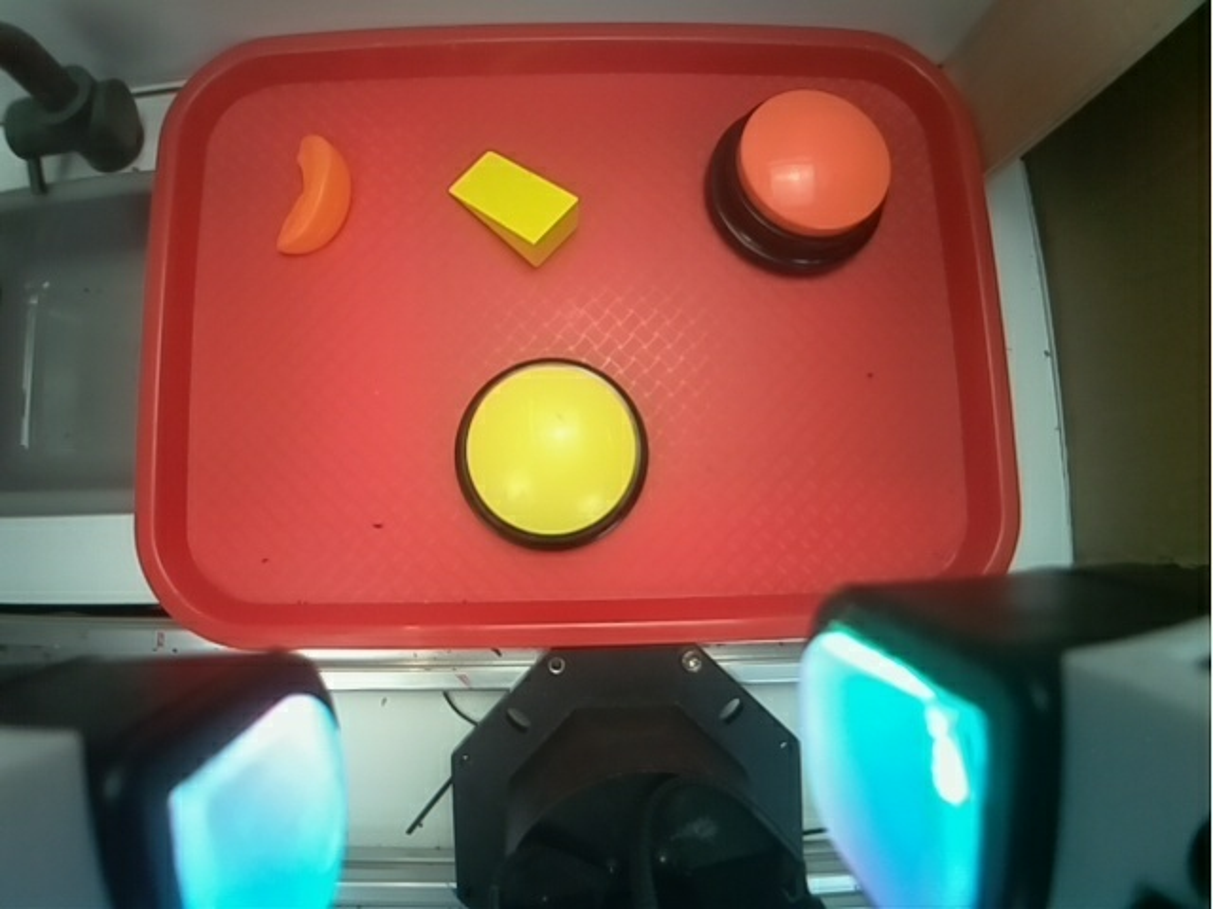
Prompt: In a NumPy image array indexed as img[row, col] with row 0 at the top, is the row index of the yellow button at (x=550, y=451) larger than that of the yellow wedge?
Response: yes

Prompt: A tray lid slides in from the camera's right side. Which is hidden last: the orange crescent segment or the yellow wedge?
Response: the orange crescent segment

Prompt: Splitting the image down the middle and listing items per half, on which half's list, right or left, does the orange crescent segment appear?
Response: left

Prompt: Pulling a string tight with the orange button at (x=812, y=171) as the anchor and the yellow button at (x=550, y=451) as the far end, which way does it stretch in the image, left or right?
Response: left

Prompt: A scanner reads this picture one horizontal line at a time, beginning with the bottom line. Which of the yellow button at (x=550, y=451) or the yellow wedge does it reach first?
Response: the yellow button

